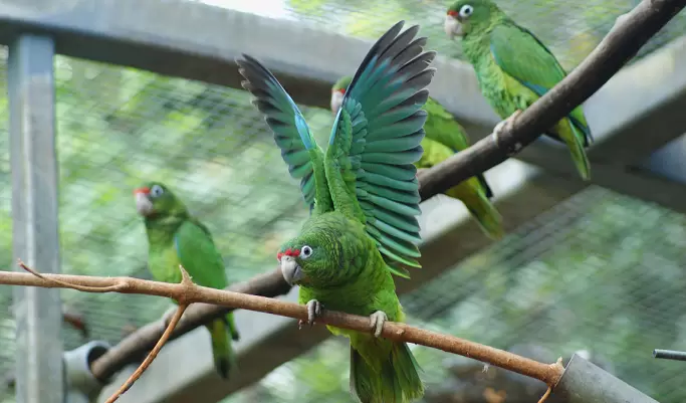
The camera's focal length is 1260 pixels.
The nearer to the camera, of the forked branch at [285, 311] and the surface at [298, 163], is the forked branch at [285, 311].
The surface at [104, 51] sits 2.11 m from the camera.
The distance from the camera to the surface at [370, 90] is 1.57 m.
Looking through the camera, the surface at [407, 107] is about 1.57 m away.
